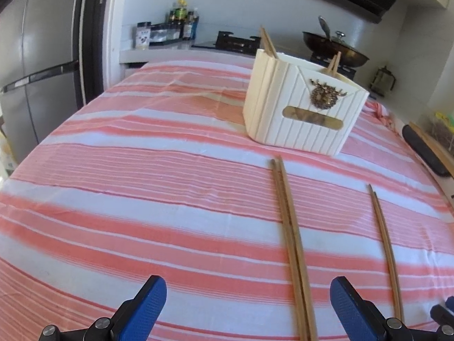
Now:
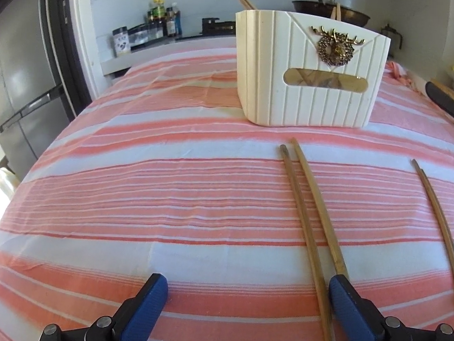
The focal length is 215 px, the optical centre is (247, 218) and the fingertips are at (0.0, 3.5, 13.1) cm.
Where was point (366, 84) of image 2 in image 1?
[342, 124]
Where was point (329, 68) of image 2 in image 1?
[316, 110]
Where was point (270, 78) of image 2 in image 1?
[272, 111]
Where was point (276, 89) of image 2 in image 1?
[275, 119]
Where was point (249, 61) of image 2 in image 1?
[261, 95]
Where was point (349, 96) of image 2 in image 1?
[327, 131]
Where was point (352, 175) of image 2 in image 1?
[317, 187]
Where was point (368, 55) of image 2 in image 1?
[347, 104]
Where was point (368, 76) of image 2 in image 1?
[344, 119]
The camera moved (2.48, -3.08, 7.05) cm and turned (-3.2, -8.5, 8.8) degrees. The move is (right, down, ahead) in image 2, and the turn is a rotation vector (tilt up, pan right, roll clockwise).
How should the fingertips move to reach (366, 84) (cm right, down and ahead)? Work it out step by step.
Same point in image 1: (342, 124)
Lens distortion: too large to triangulate
Depth by eye ≈ 16.9 cm
Right of the camera ≈ 12.8 cm
Down from the camera ≈ -14.3 cm
Offset = (right, down, depth) - fingertips = (12.8, -14.3, 16.9) - (0.0, 3.5, 13.1) = (12.8, -17.8, 3.8) cm
Is that point where the fingertips would close? no
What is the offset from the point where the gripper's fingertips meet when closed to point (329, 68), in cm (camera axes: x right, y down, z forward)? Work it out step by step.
Same point in image 1: (316, 110)
Lens distortion: too large to triangulate
Depth by eye ≈ 15.7 cm
Right of the camera ≈ 7.9 cm
Down from the camera ≈ -14.3 cm
Offset = (right, down, depth) - fingertips = (7.9, -14.3, 15.7) - (0.0, 3.5, 13.1) = (7.9, -17.8, 2.6) cm
Is that point where the fingertips would close? no
